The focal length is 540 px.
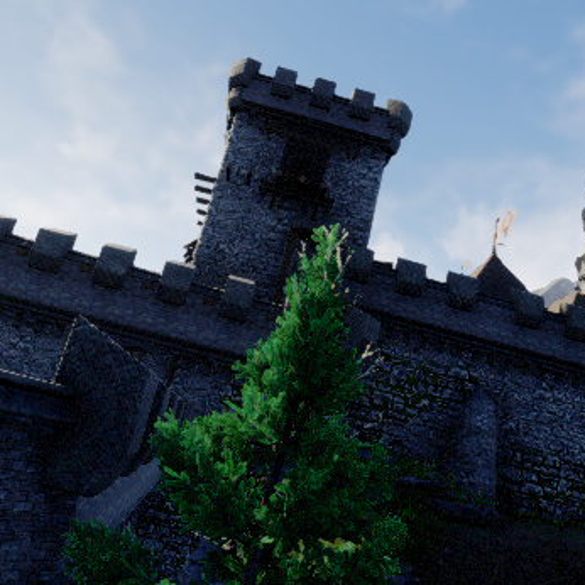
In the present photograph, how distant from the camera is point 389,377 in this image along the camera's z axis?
96.1ft

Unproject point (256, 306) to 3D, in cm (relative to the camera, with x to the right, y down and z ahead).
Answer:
(-178, 71, 2570)

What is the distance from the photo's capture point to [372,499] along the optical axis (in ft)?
71.2

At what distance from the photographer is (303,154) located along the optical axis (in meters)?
34.6

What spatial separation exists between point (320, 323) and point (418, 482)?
17.9 metres

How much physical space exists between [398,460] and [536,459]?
8.94 metres

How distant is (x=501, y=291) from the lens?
47.5 meters

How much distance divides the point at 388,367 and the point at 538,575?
40.4 ft

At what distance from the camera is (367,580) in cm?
632

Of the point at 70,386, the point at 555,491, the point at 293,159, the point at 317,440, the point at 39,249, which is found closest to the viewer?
the point at 317,440

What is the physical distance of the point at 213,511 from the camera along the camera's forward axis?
6.43 meters

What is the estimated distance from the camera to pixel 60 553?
23.8 feet

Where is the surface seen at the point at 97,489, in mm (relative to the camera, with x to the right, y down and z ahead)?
(-2602, 2619, 7069)

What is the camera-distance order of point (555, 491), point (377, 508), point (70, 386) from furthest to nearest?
point (555, 491) → point (377, 508) → point (70, 386)

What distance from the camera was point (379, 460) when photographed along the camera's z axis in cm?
654

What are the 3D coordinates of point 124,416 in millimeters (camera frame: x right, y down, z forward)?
(-2319, 1710, 7324)

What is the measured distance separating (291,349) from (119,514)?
8038mm

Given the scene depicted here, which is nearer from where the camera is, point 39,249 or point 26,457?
point 26,457

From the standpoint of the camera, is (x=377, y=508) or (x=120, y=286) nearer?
(x=377, y=508)

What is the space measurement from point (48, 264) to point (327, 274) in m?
20.3

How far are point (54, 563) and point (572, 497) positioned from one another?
96.2 ft

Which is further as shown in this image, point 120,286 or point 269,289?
point 269,289

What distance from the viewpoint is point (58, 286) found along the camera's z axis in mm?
24621
